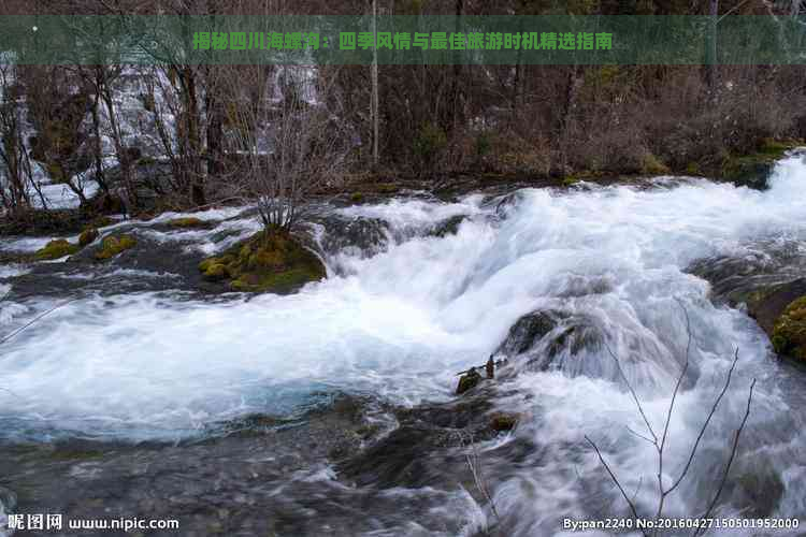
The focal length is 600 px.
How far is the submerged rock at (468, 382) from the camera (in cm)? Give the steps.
Opposite edges: (455, 391), (481, 377)
True size ≈ 29.9 cm
Size in the image = sqrt((481 - 455)^2 + (391 - 377)^2) = 30 px
Depth = focal length * true size / size in the image = 600 * 29.9 / 30 = 598.0 cm
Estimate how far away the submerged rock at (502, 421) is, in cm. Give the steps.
Opposite edges: (490, 422), (517, 422)
True size ≈ 22.9 cm
Size in the image = 517 - 490 = 27 px
Depth = focal length * true size / size in the image = 600 * 22.9 / 27 = 508.9 cm
